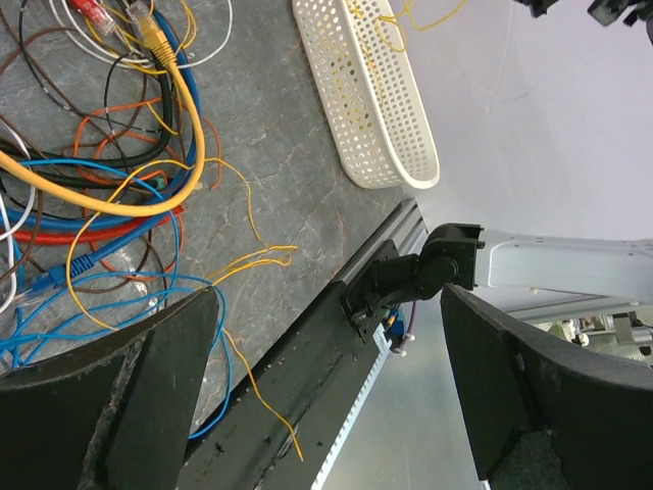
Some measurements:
Point column 549, row 423 lies at roughly 76 millimetres from the camera.
The range from the camera to point column 379, row 126 is 499 millimetres.
Point column 39, row 85 has a depth from the camera of 242 millimetres.
The segment joining point column 353, row 47 and point column 514, row 101 has a length of 341 millimetres.
